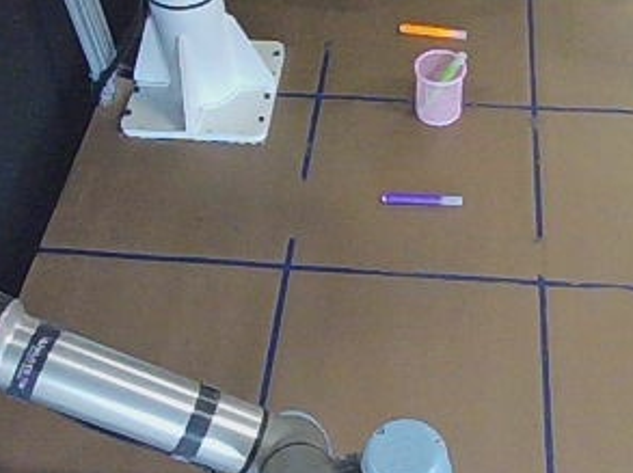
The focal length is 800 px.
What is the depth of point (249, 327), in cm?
118.9
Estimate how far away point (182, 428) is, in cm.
77.9
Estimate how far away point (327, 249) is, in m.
1.271
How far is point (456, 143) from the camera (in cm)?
141.0
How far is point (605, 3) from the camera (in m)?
1.647
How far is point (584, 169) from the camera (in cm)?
138.2
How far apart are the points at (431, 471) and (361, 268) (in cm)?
61.0
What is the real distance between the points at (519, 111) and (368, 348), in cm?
57.3
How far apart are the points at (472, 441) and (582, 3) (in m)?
1.021
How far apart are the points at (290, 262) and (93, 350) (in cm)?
52.0
